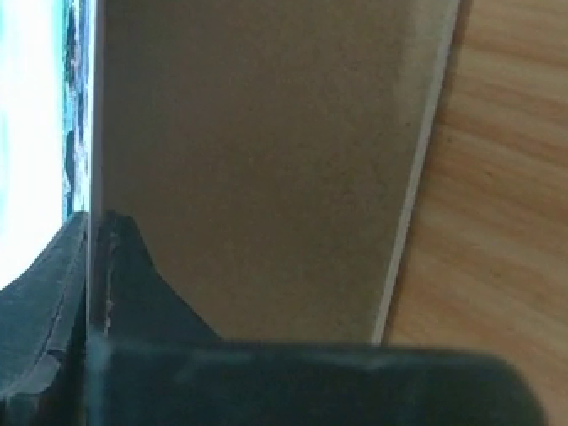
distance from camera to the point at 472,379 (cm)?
3.7 cm
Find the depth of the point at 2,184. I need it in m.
0.237 m
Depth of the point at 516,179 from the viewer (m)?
0.111 m
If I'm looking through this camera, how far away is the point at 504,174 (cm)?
11.2 cm
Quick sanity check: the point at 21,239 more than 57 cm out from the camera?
No
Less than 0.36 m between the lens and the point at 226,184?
Yes
